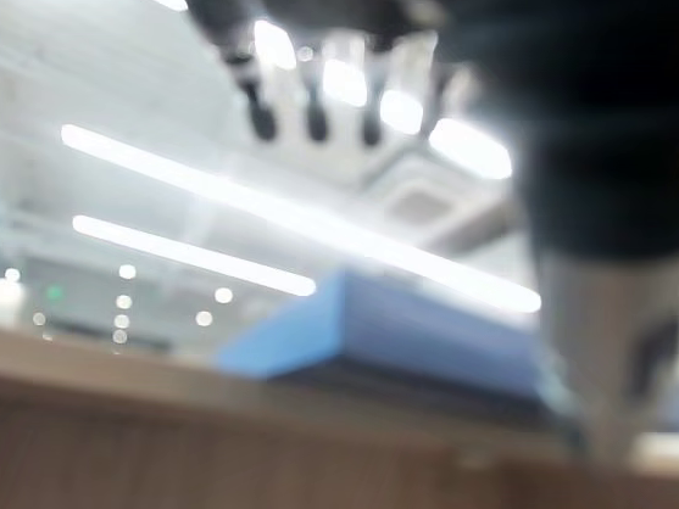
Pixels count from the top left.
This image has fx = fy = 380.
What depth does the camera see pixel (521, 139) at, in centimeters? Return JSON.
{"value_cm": 6.9}
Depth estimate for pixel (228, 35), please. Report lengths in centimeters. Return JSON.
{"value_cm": 9.0}
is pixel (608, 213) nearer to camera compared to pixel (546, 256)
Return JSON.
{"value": true}
